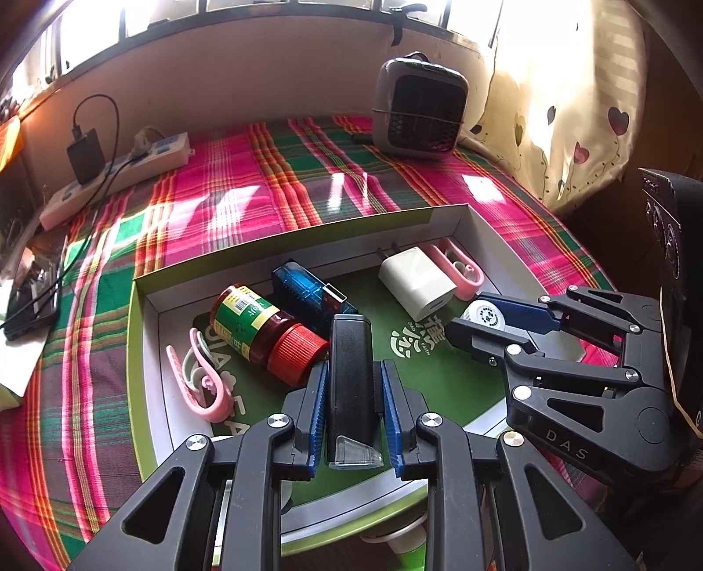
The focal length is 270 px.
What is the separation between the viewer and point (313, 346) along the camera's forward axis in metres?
0.12

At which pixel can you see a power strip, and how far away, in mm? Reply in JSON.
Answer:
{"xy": [157, 162], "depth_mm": 234}

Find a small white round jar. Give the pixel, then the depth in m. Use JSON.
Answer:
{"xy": [486, 313], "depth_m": 0.146}

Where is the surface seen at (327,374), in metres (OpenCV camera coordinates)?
(-0.010, 0.032, 0.110)

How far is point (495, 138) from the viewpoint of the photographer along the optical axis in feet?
1.46

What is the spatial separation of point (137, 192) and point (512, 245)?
415 mm

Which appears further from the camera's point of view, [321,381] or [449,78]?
[449,78]

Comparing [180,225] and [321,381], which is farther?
[180,225]

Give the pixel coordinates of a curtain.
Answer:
(563, 101)

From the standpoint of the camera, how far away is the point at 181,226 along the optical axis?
0.631 feet

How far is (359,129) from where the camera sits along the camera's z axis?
1.187ft

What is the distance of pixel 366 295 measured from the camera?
0.558 ft

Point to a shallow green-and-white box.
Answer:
[302, 229]

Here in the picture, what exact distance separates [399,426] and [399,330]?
87 millimetres

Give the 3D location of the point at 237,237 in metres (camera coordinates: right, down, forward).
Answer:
(-0.087, -0.046, 0.191)

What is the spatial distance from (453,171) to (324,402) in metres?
0.33

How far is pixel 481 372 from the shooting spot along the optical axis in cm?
14.7

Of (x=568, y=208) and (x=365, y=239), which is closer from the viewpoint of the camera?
(x=365, y=239)

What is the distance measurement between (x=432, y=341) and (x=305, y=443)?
4.21 inches

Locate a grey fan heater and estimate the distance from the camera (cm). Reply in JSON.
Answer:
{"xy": [417, 109], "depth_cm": 25.4}

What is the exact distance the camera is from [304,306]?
13.9cm

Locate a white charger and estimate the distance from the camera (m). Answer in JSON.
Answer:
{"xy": [417, 280], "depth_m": 0.155}

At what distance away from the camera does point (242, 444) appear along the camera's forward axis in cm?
6.6
